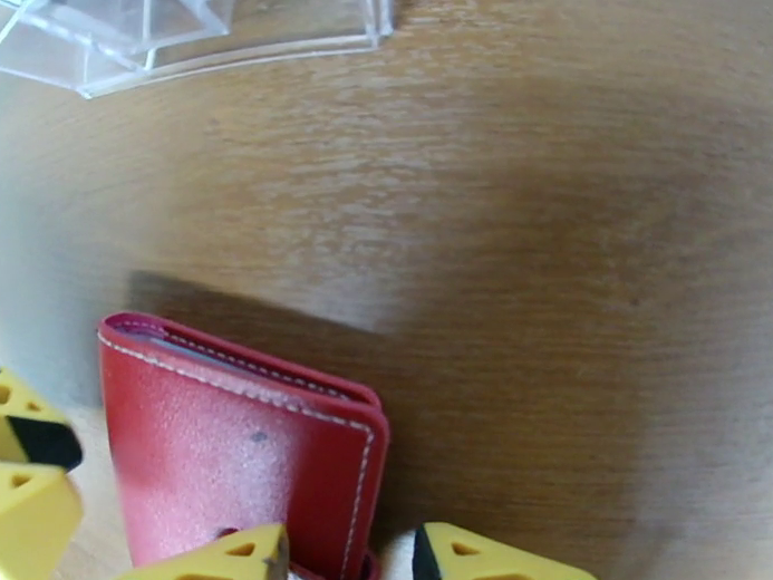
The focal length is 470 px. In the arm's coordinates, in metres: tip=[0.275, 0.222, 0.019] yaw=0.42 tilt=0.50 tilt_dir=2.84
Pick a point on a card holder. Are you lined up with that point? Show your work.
Card holder: pixel (242, 462)
Where the gripper would land: (379, 528)
Error right in the image ≈ -0.028 m
Error up in the image ≈ 0.014 m
Image right, in the arm's axes = (cos(yaw), sin(yaw)) = (cos(0.42), sin(0.42)) = (0.913, 0.408)
Image up, in the arm's axes = (-sin(yaw), cos(yaw)) = (-0.408, 0.913)
Move = error right * image right + error up * image up = -0.028 * (0.913, 0.408) + 0.014 * (-0.408, 0.913) = (-0.031, 0.001) m
Goal = tip + move = (0.275, 0.222) + (-0.031, 0.001) = (0.244, 0.223) m
Length of the move = sqrt((-0.031)^2 + 0.001^2) = 0.031 m
Lined up (within 0.02 m)? 0.031 >= 0.02, so no
